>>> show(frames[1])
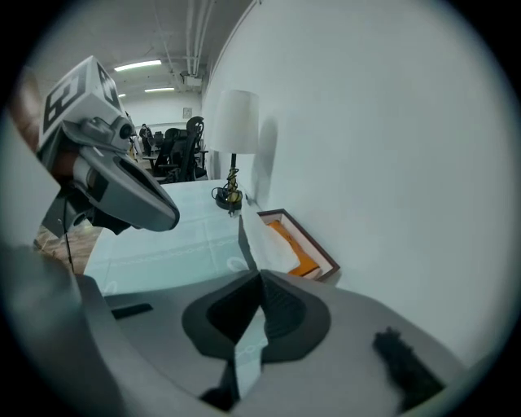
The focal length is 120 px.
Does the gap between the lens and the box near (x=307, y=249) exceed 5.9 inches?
yep
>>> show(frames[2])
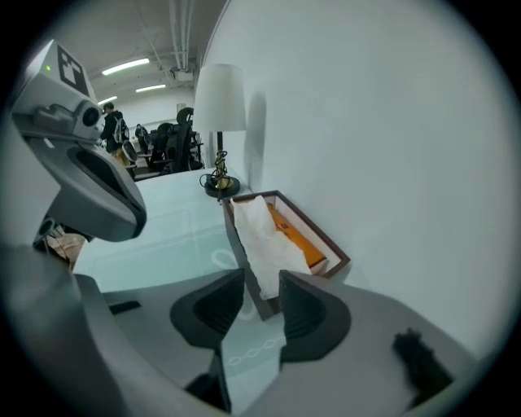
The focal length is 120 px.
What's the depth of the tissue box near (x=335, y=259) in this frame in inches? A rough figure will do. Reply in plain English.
6 inches.
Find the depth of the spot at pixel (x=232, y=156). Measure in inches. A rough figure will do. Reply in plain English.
That's 23 inches.
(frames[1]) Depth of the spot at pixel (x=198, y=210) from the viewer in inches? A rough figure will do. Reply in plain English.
Estimated at 16 inches.
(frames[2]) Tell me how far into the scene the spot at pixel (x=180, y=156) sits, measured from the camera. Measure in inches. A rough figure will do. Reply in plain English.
It's roughly 36 inches from the lens.
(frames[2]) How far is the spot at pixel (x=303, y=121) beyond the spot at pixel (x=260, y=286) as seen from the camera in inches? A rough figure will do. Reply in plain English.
3 inches more distance.
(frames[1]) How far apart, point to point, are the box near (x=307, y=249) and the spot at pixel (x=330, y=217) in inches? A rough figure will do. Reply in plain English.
About 3 inches apart.
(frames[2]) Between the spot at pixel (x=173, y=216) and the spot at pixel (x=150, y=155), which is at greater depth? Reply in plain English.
The spot at pixel (x=150, y=155).
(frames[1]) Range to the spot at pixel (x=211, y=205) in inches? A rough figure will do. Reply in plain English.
Looks like 18 inches.
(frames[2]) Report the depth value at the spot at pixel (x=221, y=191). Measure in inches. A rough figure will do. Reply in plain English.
16 inches from the camera.
